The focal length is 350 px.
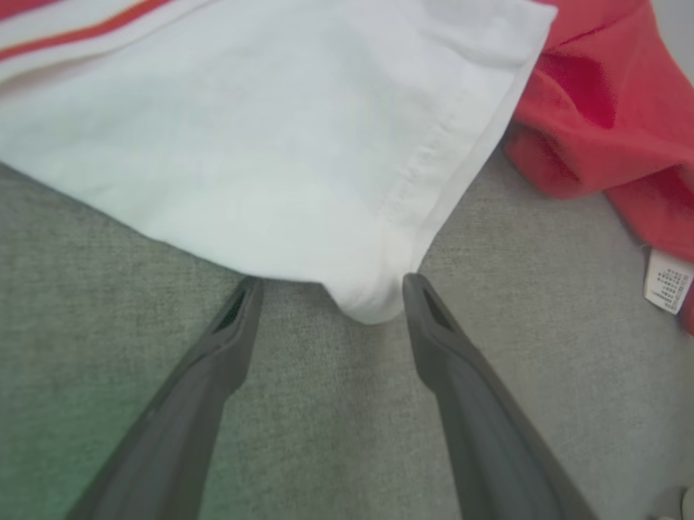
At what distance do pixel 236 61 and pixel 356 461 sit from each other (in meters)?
0.125

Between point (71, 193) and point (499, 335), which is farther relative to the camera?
point (499, 335)

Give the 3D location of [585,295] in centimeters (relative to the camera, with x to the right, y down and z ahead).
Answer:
(11.4, 1.7, 16.8)

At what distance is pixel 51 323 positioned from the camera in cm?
7.6

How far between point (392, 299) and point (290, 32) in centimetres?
9.1

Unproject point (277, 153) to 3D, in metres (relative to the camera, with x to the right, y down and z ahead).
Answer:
(-0.022, -0.033, 0.110)

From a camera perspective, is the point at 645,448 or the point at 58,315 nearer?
the point at 58,315

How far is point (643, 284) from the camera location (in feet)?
0.641

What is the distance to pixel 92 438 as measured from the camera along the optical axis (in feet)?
0.243

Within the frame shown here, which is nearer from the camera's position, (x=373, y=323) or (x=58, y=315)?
(x=58, y=315)

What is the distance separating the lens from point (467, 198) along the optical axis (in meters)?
0.148

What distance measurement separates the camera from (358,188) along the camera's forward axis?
0.119 metres

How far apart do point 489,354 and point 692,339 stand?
0.584 feet

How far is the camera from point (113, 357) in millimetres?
80

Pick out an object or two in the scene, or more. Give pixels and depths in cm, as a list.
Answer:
- garment [271, 144]: 10.9 cm

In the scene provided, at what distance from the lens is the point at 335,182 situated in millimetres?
117

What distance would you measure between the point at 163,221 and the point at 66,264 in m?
0.026

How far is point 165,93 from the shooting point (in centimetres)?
9.4
